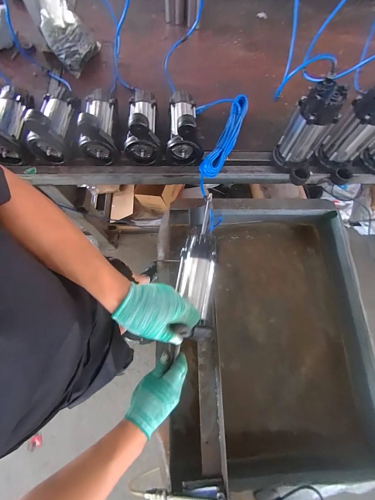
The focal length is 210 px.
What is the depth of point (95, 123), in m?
0.62
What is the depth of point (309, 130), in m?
0.56
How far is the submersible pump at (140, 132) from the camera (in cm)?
67.3
